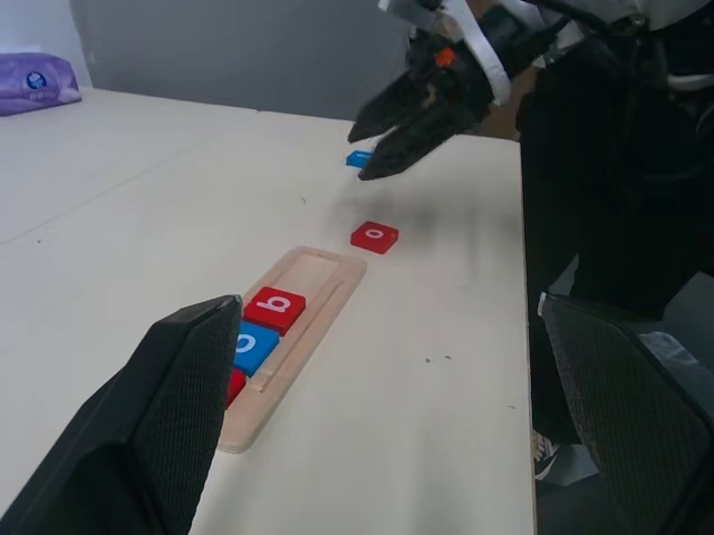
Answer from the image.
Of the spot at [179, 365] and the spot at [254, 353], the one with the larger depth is the spot at [254, 353].
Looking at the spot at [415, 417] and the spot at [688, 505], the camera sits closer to the spot at [688, 505].
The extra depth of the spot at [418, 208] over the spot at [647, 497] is 34.2 cm.
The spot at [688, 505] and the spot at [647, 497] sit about 0.6 cm from each other.
